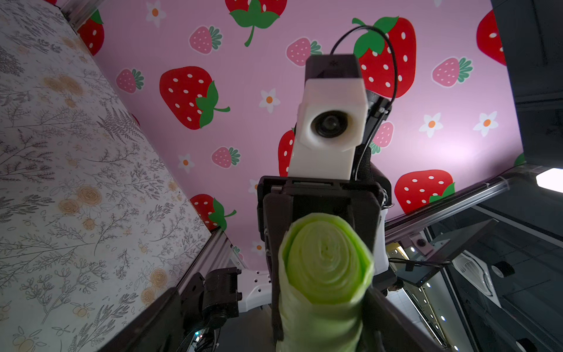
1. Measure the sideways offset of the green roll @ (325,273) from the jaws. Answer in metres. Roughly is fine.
Right 0.02m
